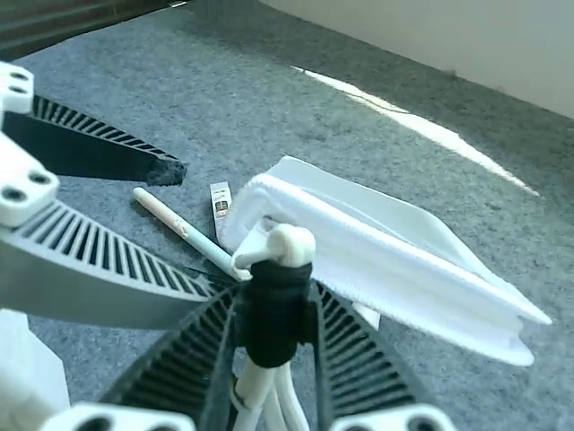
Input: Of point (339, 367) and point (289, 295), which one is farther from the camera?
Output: Point (289, 295)
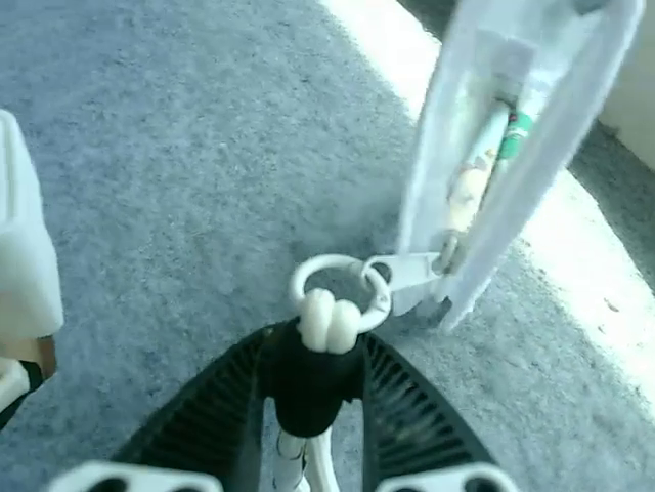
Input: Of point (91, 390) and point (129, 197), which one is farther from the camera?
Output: Point (129, 197)
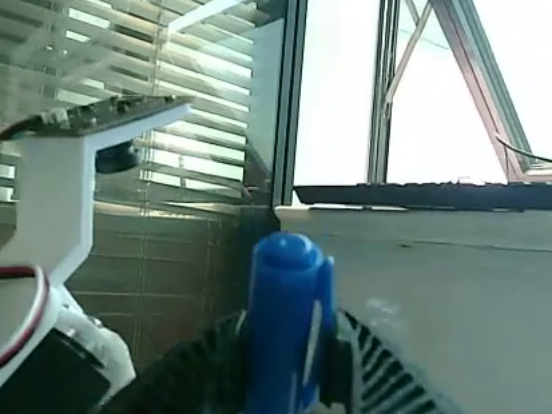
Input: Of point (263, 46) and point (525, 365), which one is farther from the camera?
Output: Point (263, 46)
